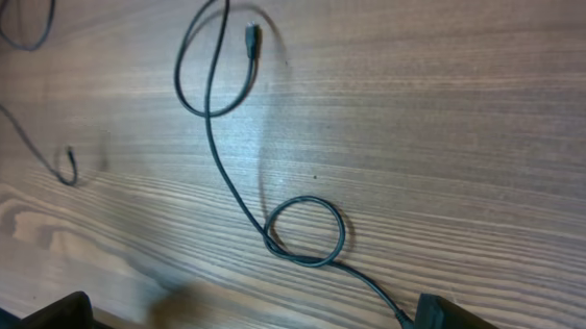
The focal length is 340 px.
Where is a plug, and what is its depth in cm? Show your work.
Pixel: (252, 32)
Endpoints: (252, 22), (252, 58)
Span in the image = 58 − 22 = 36 px
True span ≈ 4.4 cm
Distance = focal length × true span ÷ span in the image = 340 × 4.4 ÷ 36 = 41.6 cm
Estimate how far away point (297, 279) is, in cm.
37.4
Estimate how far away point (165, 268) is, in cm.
46.3
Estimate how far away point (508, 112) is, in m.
0.292
